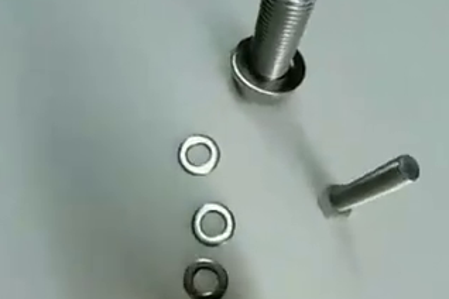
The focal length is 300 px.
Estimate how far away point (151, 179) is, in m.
0.138
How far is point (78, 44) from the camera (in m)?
0.156
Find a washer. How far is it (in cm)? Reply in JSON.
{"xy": [213, 240], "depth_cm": 13.1}
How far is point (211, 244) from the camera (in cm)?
13.1
